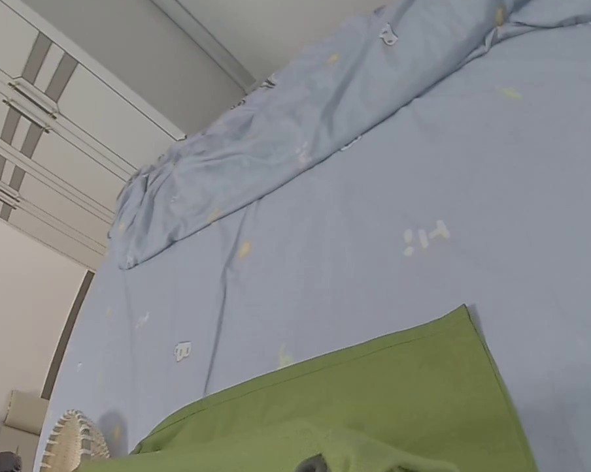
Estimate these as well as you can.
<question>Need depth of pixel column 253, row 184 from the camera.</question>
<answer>0.632 metres.</answer>
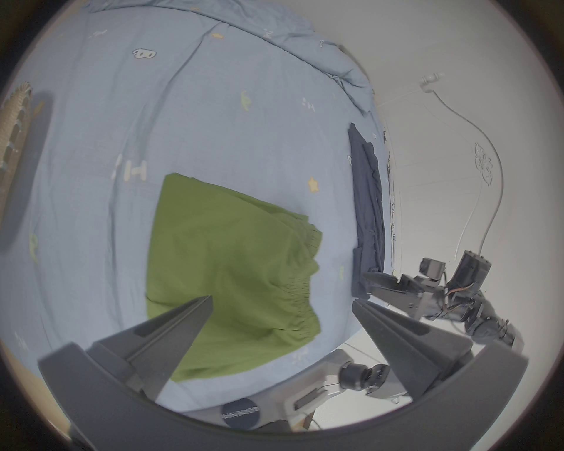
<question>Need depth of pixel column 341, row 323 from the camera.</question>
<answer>0.384 metres.</answer>
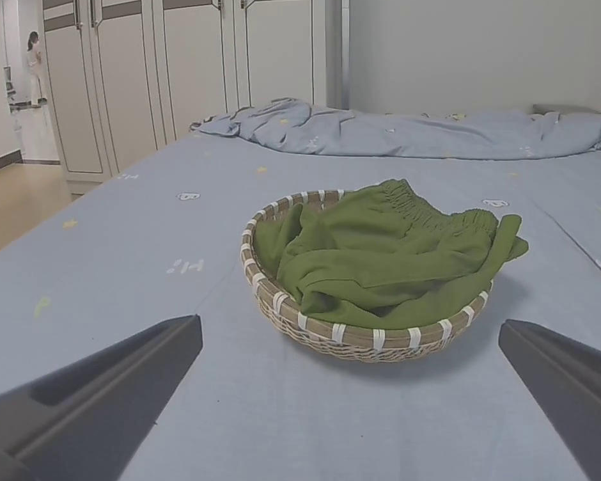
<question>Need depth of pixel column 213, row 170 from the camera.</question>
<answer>0.804 metres.</answer>
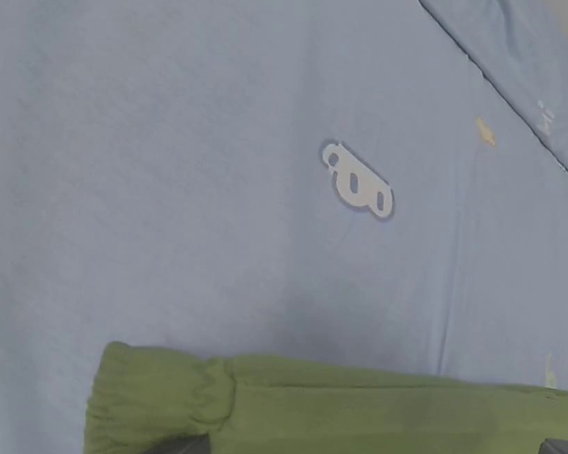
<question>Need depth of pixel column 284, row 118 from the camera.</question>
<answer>0.179 metres.</answer>
